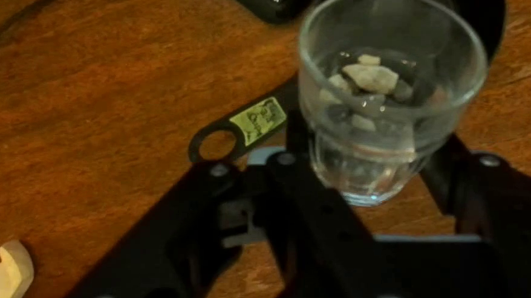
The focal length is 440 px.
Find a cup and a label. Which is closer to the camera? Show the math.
Cup: pixel (392, 52), depth ≈ 15.0 cm
Label: pixel (263, 117), depth ≈ 22.3 cm
Compare the depths: 15.0 < 22.3
Answer: cup
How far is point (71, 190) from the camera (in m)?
0.284
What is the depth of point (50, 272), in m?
0.294
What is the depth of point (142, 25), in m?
0.265
